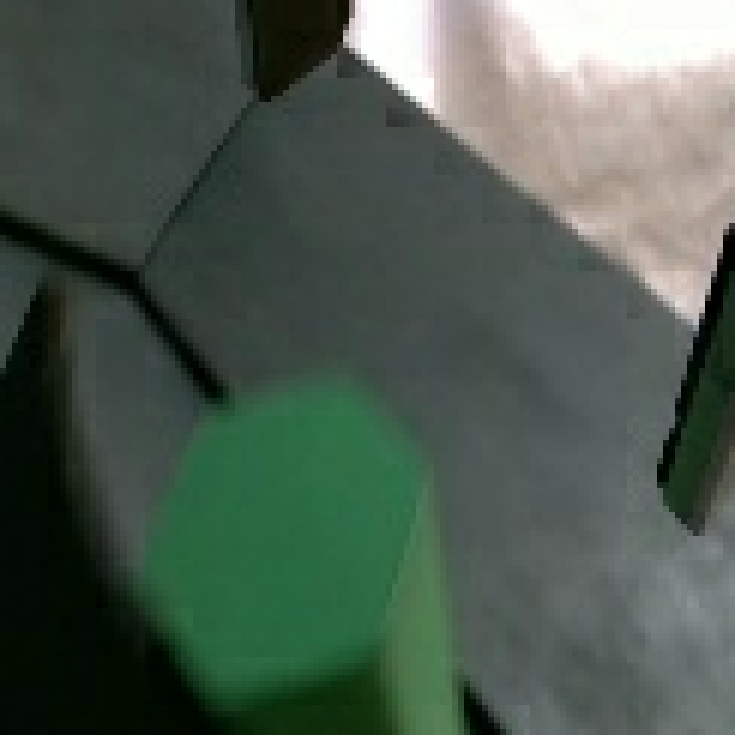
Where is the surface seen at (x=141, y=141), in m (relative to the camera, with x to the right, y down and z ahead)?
(-0.118, -0.089, 0.507)

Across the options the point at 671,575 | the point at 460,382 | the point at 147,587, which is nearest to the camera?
the point at 147,587

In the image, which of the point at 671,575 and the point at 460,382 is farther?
the point at 460,382

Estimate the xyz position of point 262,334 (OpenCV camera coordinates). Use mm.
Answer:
(-51, -12, 465)

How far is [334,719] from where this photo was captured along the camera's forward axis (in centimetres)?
12.5

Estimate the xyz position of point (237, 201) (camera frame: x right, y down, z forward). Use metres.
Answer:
(-0.070, -0.068, 0.526)

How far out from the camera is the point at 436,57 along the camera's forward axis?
0.692 meters

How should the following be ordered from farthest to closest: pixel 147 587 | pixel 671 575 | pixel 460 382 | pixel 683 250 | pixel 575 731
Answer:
pixel 683 250 > pixel 460 382 > pixel 671 575 > pixel 575 731 > pixel 147 587

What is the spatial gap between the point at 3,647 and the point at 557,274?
0.376m

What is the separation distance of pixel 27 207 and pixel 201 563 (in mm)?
351

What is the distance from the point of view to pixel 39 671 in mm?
147

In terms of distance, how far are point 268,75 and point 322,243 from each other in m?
0.348

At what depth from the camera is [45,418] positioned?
6.10 inches

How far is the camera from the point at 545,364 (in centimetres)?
44.8

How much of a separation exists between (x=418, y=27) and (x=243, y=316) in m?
0.305

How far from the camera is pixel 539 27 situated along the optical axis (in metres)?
0.651

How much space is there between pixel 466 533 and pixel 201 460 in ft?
0.868

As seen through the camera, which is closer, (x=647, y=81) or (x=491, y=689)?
(x=491, y=689)

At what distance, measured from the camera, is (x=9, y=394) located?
161mm

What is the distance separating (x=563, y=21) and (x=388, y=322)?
0.875 ft

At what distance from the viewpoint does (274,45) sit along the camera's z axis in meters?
0.154

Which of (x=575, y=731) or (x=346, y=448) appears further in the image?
(x=575, y=731)

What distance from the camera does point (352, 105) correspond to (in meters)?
0.578
